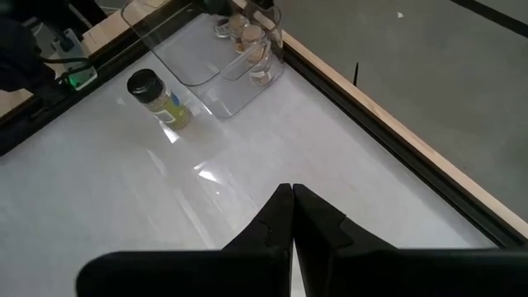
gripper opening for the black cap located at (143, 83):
4.6 cm
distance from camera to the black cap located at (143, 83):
36.0 cm
